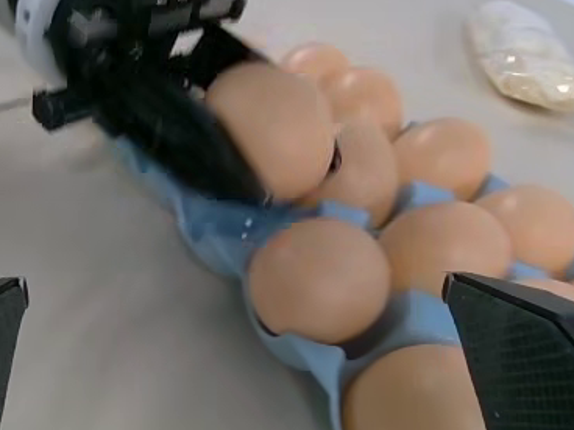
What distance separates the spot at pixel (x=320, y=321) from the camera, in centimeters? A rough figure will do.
That's 19 centimeters.
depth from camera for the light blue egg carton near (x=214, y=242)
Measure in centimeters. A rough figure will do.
About 23 centimeters.
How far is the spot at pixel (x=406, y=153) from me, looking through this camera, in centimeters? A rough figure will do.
Roughly 29 centimeters.
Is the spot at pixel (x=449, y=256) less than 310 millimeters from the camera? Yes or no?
yes
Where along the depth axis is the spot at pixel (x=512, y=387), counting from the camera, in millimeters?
Roughly 87 millimeters from the viewpoint.
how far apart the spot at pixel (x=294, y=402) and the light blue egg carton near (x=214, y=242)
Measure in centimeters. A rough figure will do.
Around 7 centimeters.
